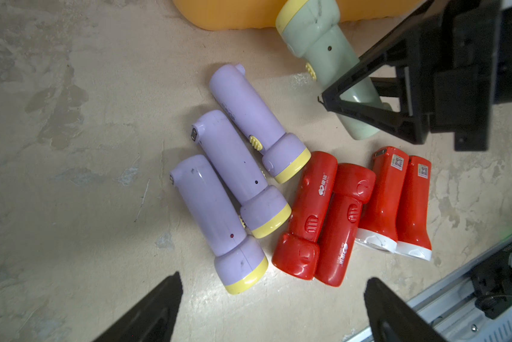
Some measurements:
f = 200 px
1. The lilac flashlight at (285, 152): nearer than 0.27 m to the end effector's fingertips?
Yes.
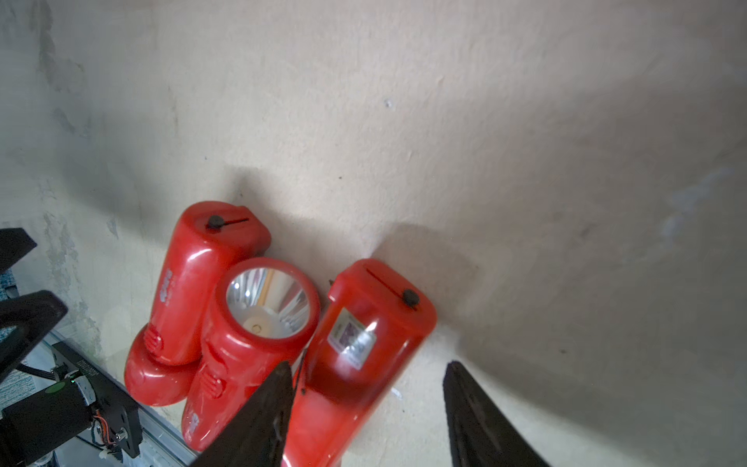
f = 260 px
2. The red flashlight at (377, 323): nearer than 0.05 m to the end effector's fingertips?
Yes.
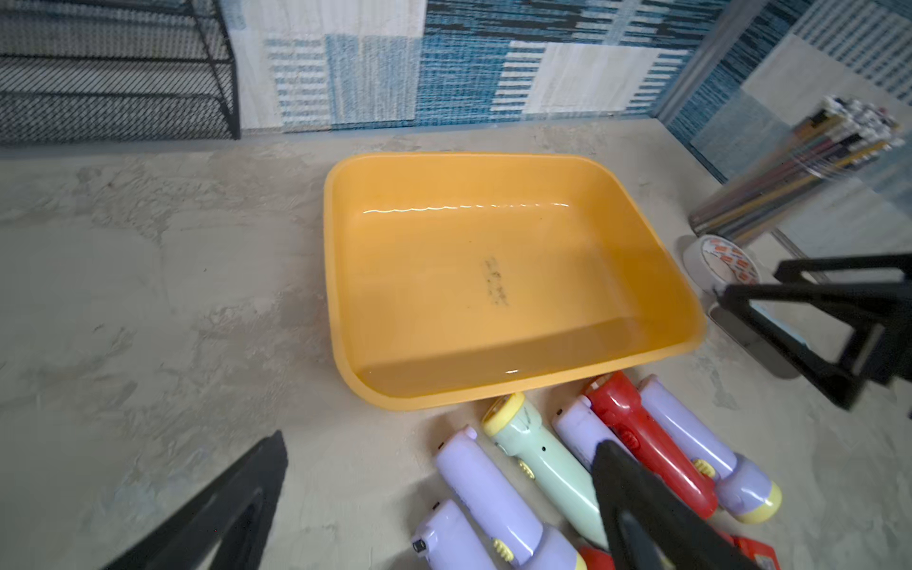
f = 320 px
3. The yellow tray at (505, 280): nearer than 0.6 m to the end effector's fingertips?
Yes.
